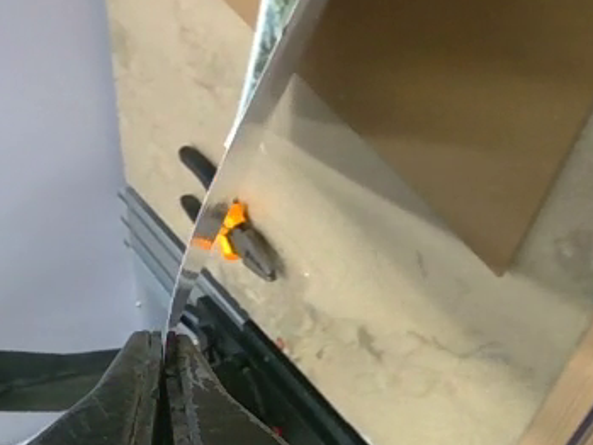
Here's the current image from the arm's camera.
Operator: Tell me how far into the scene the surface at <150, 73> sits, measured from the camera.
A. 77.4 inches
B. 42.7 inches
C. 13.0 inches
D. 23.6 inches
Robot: D. 23.6 inches
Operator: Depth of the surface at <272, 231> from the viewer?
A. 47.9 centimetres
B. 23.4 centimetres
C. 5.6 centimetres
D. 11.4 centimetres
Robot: A. 47.9 centimetres
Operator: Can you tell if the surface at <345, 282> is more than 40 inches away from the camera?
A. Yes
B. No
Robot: B. No
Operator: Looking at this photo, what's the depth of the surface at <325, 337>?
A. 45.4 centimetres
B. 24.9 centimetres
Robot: A. 45.4 centimetres
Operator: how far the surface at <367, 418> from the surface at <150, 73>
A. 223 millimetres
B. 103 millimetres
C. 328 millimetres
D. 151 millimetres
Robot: C. 328 millimetres
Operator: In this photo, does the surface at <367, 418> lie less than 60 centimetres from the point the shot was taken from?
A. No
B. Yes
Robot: B. Yes
